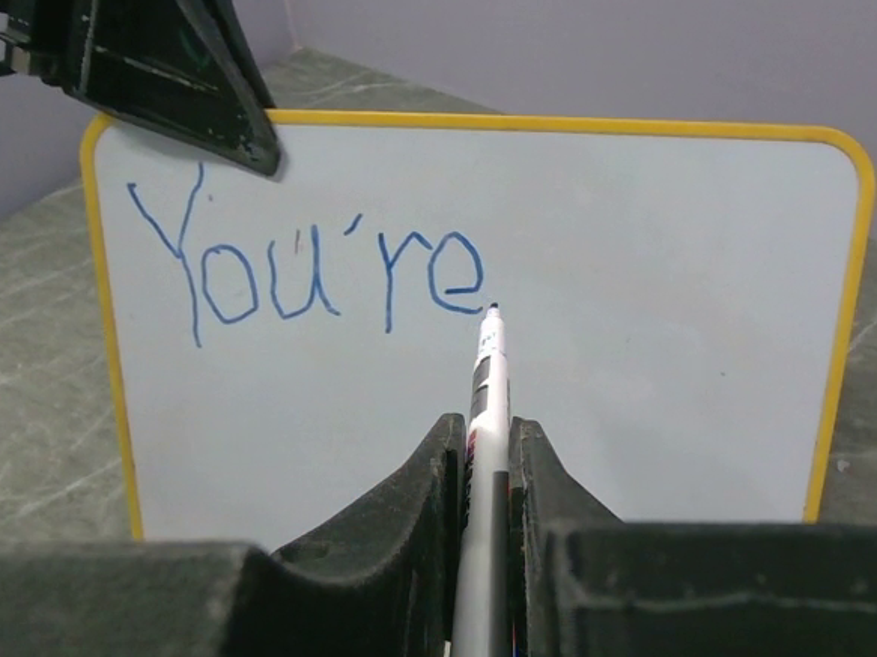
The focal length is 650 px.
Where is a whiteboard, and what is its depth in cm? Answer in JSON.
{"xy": [659, 238], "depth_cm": 27.8}
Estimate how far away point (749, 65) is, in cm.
56.0
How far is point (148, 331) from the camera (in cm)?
32.4
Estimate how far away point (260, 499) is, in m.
0.338
